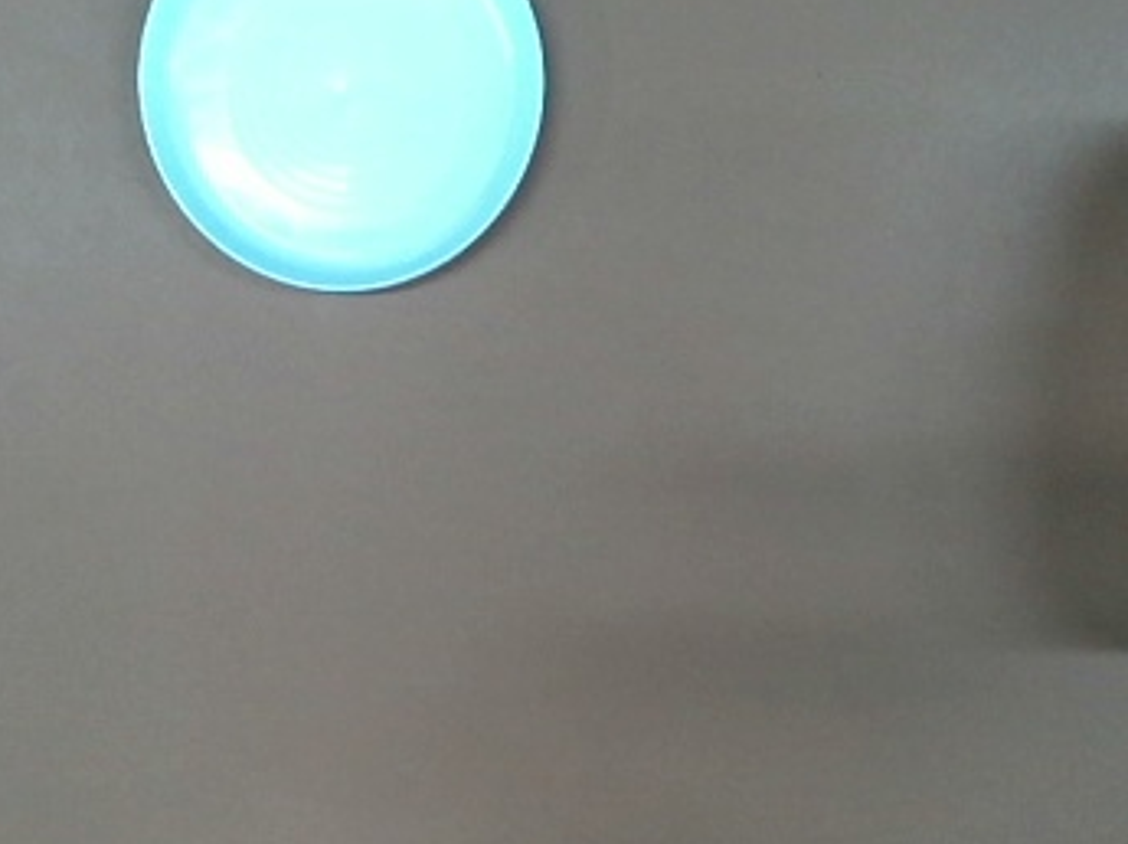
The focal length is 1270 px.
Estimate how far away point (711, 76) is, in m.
0.591
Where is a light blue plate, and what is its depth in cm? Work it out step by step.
Location: (338, 53)
Edges: (138, 80), (544, 80)
Apparent size = 544 - 138 = 406 px
Actual size: about 18.6 cm
Distance = focal length * actual size / apparent size = 1270 * 18.6 / 406 = 58.2 cm
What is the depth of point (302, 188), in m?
0.595
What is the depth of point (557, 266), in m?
0.607
